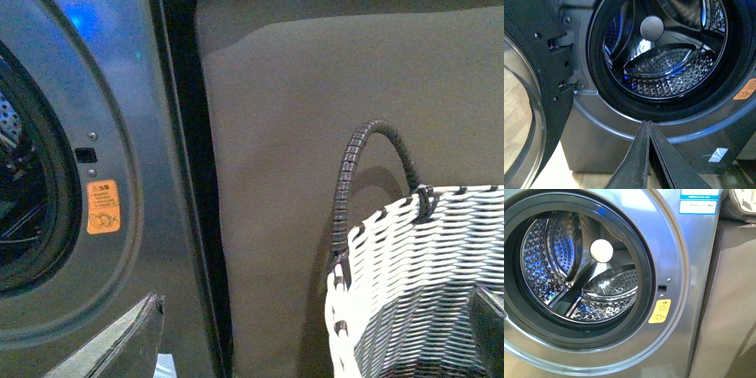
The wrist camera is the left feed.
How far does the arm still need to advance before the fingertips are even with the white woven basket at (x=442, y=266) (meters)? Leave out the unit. 0.19
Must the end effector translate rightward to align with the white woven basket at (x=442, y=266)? yes
